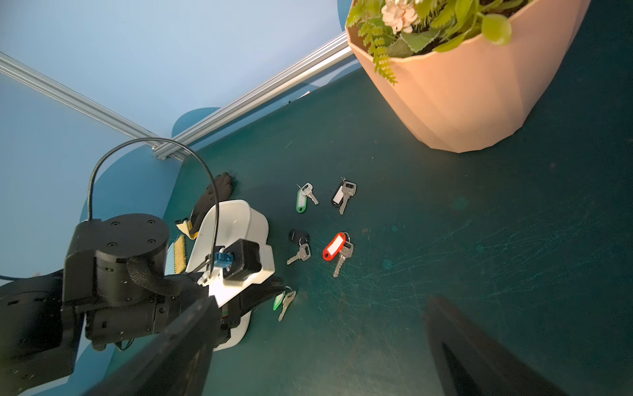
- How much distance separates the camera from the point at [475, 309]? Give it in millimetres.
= 236
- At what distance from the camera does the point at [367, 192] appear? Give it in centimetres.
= 37
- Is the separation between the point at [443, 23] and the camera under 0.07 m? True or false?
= False
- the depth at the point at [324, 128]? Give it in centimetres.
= 49
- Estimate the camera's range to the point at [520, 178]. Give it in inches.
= 10
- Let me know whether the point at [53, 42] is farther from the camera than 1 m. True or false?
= False
